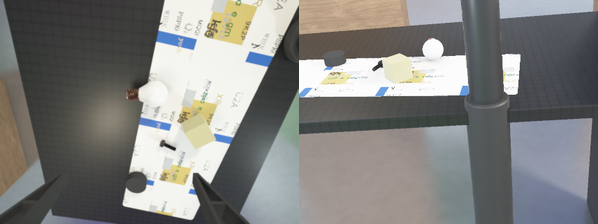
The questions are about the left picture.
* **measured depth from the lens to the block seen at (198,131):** 14.0 inches
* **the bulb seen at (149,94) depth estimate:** 12.9 inches
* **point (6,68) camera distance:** 47.1 inches
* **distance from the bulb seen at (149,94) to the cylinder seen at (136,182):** 10.5 inches
